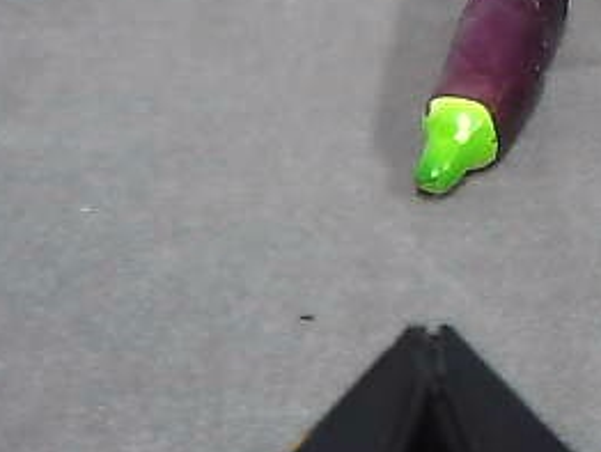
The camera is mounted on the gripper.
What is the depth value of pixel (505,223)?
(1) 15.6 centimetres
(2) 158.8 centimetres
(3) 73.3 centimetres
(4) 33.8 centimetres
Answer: (4)
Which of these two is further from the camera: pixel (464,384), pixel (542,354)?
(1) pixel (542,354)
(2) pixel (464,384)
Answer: (1)
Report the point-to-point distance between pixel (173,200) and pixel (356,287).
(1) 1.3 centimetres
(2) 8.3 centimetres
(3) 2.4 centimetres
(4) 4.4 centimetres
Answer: (2)
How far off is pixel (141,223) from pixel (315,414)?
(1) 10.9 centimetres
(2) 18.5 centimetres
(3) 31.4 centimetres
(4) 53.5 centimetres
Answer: (1)
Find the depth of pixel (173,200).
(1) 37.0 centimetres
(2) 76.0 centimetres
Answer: (1)
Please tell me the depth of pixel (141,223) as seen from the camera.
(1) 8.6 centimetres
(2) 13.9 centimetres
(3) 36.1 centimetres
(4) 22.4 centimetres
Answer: (3)
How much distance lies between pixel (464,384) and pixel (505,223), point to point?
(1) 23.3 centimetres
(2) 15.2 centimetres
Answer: (1)
